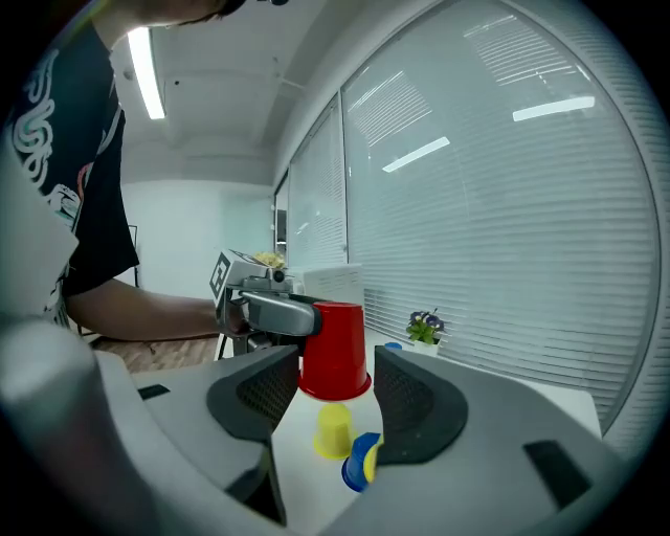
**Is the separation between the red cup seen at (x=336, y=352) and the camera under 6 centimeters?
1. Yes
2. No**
2

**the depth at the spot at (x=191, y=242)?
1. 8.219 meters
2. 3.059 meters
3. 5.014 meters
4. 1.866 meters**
4

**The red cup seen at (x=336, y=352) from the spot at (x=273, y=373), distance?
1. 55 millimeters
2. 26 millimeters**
1

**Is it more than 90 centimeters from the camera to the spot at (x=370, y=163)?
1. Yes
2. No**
2

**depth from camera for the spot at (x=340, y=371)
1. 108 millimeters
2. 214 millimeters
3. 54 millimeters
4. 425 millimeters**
1

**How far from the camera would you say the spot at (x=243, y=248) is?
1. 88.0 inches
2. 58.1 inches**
1

